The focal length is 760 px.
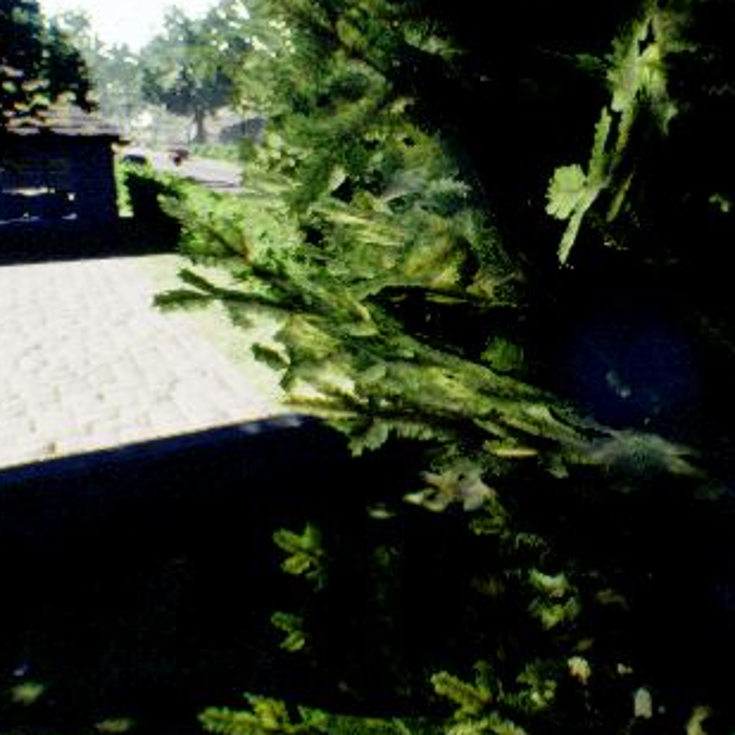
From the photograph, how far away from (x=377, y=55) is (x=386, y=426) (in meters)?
1.08

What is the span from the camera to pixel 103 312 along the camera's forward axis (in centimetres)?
1672

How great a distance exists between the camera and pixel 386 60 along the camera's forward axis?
7.75 feet

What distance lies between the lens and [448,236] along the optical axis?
7.85ft

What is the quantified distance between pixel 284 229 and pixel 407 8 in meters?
6.93

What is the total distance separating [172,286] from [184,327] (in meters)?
4.30

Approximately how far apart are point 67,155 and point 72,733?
22.6m

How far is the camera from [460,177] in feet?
10.9

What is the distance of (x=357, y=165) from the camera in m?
2.13

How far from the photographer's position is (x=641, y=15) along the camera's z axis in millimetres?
1577

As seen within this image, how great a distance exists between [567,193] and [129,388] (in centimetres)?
1086

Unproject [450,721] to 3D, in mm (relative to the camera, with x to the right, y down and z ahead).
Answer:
(264, 982, 2302)

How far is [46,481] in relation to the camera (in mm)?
7189

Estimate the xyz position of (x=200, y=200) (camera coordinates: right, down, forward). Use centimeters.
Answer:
(-453, -493, 2264)

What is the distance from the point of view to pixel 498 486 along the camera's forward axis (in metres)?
3.50

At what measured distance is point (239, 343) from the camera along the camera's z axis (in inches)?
549

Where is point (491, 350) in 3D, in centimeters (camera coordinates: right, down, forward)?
(42, -7, 246)
